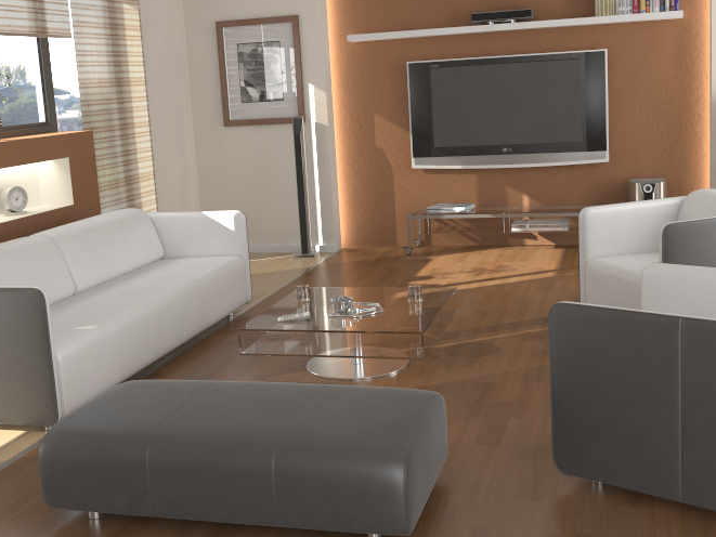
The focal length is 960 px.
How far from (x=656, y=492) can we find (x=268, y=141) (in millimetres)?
5595

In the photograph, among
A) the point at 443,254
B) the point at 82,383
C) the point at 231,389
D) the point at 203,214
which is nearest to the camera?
the point at 231,389

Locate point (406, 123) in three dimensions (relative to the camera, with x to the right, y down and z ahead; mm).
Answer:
(410, -1217, 8046)

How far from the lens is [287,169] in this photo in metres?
8.15

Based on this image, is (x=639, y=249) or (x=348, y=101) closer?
(x=639, y=249)

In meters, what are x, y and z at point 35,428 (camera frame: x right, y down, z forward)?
(-1.43, 0.71, 4.27)

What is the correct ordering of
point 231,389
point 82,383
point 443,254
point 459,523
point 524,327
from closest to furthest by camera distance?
point 459,523 < point 231,389 < point 82,383 < point 524,327 < point 443,254

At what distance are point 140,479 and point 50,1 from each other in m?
4.13

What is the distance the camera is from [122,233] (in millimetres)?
5827

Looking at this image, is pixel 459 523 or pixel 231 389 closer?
pixel 459 523

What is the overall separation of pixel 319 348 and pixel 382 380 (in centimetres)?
35

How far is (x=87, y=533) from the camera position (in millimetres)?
3227

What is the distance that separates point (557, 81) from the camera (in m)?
7.56

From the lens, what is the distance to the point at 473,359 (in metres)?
4.90

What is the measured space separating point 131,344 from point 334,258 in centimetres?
335

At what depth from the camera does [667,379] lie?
303cm

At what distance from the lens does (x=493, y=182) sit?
795cm

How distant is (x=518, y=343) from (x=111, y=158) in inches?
135

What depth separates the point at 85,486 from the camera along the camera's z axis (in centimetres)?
320

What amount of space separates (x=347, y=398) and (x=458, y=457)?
0.60 metres

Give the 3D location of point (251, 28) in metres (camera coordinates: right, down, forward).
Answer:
(-0.89, -2.01, 7.97)

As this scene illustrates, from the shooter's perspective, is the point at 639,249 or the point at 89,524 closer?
the point at 89,524

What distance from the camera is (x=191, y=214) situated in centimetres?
615
